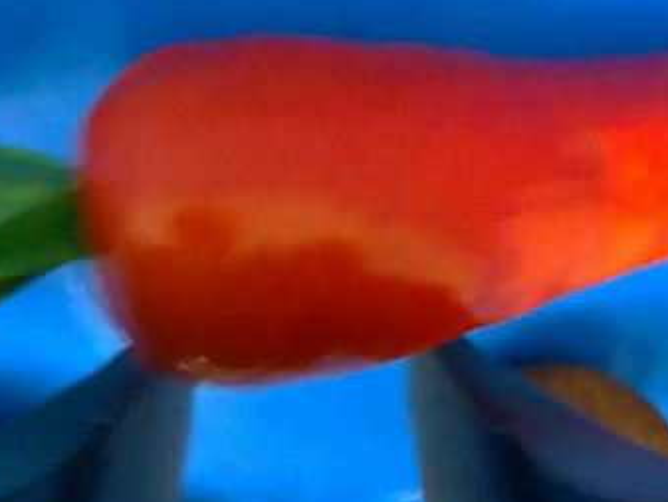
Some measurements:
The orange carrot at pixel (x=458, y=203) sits 0.103 metres from the camera.
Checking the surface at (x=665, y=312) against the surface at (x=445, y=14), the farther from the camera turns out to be the surface at (x=665, y=312).
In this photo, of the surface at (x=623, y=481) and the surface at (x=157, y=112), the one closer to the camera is the surface at (x=623, y=481).
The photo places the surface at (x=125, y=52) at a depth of 0.105 metres.
